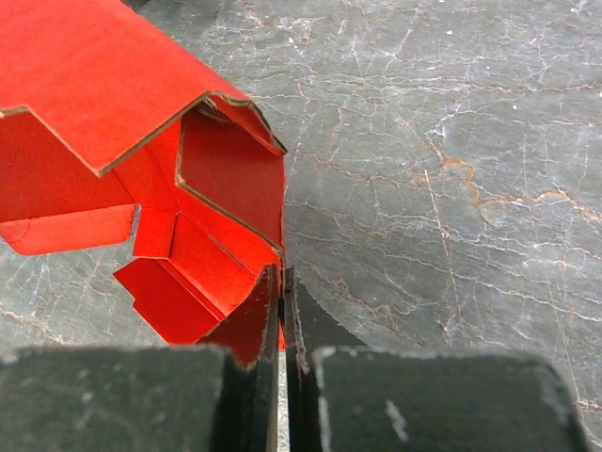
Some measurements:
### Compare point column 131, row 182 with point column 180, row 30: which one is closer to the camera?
Point column 131, row 182.

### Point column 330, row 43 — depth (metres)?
0.257 metres.

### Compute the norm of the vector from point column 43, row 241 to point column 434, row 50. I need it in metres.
0.239 metres.

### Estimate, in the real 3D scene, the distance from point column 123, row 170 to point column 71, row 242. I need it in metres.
0.056 metres.

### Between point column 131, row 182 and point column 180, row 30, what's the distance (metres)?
0.159 metres.

